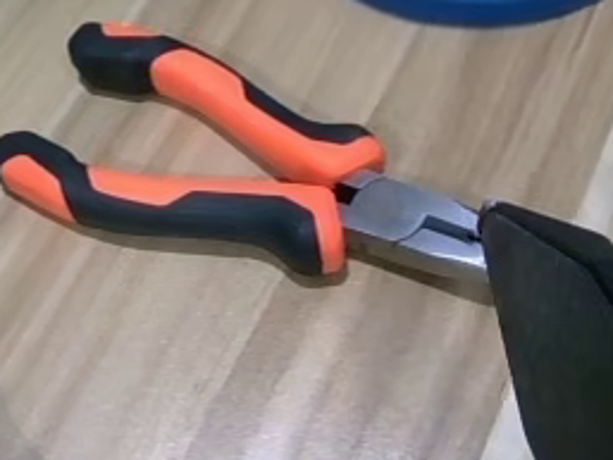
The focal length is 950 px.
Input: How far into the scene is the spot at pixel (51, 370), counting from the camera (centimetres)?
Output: 24.9 centimetres.
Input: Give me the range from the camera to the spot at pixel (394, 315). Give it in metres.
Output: Roughly 0.256 metres from the viewpoint.
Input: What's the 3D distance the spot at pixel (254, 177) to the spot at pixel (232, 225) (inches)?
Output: Somewhere around 1.2 inches.
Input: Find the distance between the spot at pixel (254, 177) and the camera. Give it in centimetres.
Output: The camera is 28.1 centimetres from the spot at pixel (254, 177).
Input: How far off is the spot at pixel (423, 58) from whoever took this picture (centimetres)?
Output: Approximately 31.4 centimetres.
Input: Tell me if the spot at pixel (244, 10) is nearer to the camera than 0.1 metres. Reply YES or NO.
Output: NO
